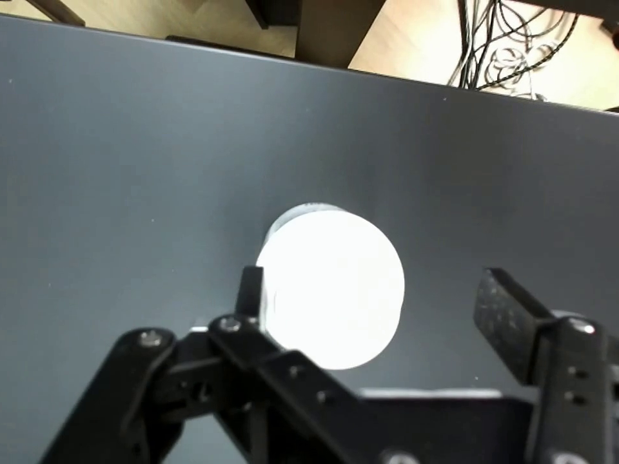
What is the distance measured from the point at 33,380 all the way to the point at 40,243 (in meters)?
0.075

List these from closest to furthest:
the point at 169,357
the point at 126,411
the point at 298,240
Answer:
the point at 126,411 < the point at 169,357 < the point at 298,240

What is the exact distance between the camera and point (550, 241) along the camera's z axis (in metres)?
0.254

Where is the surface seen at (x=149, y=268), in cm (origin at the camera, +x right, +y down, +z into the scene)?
(-8.3, 1.9, 24.3)

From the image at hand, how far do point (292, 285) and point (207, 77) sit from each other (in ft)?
0.420

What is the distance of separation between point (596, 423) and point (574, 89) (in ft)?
3.650

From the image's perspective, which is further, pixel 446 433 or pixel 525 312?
pixel 525 312

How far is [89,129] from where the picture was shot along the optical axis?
0.233m

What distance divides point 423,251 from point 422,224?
14 mm

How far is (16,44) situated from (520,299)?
249mm

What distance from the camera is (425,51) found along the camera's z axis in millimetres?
991

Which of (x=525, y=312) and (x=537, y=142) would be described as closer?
(x=525, y=312)

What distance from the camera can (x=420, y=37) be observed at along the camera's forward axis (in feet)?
3.239

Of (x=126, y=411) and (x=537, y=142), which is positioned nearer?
(x=126, y=411)

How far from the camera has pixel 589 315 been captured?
0.260 meters

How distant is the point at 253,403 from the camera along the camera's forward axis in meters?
0.097

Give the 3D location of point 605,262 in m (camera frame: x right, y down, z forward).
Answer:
(0.156, 0.016, 0.257)

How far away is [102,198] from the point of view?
0.238m

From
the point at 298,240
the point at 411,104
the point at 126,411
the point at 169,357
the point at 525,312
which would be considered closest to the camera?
the point at 126,411

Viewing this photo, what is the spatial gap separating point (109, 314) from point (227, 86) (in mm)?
134

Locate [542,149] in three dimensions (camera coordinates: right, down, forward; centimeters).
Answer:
(11.8, -4.2, 24.7)

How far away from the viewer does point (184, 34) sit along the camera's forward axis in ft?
3.133

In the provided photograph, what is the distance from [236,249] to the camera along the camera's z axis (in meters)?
0.245
